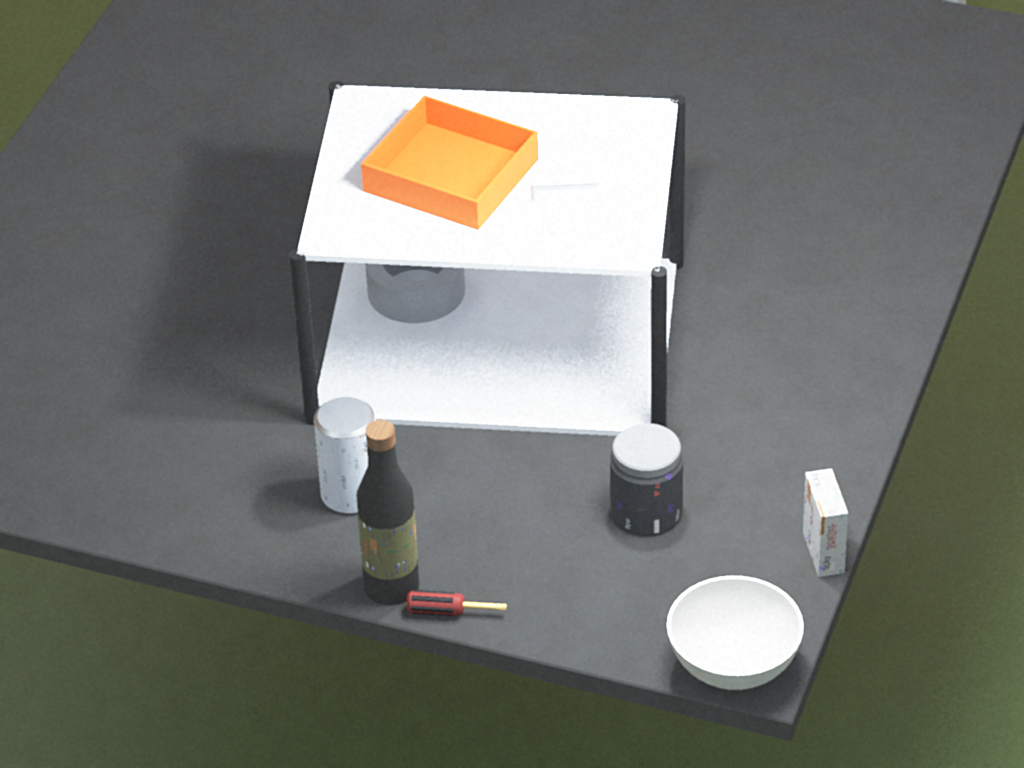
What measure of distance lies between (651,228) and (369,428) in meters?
0.42

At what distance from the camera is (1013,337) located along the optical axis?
4.83 meters

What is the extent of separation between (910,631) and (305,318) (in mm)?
1127

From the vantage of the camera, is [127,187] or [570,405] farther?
[127,187]

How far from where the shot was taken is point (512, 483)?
3.71 m

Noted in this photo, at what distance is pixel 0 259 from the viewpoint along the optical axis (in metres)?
4.01

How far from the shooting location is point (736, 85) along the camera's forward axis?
13.849 feet

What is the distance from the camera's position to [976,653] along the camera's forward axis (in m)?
4.38

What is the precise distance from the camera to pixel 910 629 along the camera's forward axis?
4.41m

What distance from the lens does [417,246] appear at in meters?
3.62

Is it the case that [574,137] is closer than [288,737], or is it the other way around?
[574,137]

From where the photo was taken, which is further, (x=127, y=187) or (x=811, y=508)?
(x=127, y=187)

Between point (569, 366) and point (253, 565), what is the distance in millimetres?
459

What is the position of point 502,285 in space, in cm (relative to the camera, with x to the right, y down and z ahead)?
(-1.1, -11.6, 393.8)

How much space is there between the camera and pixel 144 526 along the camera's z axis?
3671mm

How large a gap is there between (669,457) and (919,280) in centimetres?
51.2

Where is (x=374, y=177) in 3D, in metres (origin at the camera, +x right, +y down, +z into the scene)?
(-0.151, -0.227, 3.671)
